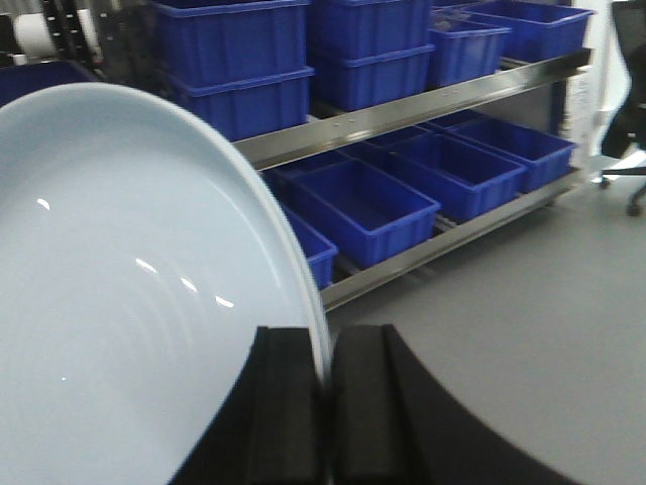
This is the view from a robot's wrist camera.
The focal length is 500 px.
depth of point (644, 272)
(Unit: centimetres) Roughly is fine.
143

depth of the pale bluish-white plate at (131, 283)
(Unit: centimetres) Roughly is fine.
16

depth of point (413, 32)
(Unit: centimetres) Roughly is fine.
130

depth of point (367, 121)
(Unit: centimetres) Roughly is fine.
143

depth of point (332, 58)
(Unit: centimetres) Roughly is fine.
149

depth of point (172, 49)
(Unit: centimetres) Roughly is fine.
124

